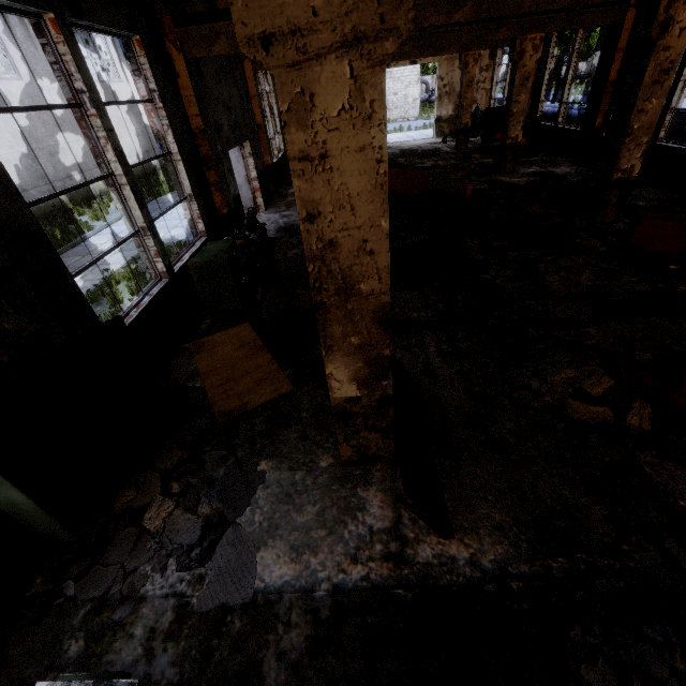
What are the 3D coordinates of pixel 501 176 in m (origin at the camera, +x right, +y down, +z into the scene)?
(5.87, -6.18, 12.73)

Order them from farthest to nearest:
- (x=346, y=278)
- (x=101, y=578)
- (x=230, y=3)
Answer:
(x=101, y=578), (x=346, y=278), (x=230, y=3)

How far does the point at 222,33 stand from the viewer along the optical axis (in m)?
6.09

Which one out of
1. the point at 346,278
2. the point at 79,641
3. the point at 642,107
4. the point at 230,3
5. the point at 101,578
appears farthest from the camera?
the point at 642,107

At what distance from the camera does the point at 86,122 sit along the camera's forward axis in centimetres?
429

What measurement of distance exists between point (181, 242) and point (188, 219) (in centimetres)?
284

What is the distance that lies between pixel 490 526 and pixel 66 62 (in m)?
6.69

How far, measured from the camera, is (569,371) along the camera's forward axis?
12.8 feet

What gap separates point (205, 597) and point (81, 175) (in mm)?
21030

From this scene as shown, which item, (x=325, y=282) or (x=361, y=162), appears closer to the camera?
(x=361, y=162)

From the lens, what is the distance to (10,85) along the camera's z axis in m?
13.6

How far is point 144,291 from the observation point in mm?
5191

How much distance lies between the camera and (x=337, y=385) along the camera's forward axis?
2.92m

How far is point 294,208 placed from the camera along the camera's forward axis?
12070 millimetres

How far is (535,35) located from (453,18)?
23.3 feet

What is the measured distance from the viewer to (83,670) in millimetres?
2508

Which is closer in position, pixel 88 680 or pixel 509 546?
pixel 88 680

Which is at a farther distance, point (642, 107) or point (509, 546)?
point (642, 107)

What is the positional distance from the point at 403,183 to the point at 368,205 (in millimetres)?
11206

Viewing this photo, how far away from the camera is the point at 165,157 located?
6.30 metres

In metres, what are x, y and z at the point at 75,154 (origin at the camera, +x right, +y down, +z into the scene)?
(-12.94, -9.10, 16.59)

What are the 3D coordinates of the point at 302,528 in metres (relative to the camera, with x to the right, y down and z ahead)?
(-0.37, 1.71, 3.16)

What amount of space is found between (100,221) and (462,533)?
1674 cm
